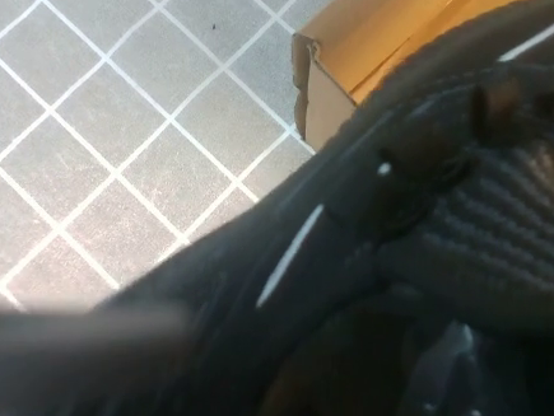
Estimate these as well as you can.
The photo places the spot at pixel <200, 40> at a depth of 40.4 cm.
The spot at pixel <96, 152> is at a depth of 39.7 cm.
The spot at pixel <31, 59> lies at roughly 40.7 cm from the camera.
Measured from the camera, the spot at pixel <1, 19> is 41.1 cm away.
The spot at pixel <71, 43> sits 40.7 cm from the camera.
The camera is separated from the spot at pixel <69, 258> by 38.8 cm.
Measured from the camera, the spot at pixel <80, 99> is 40.2 cm away.
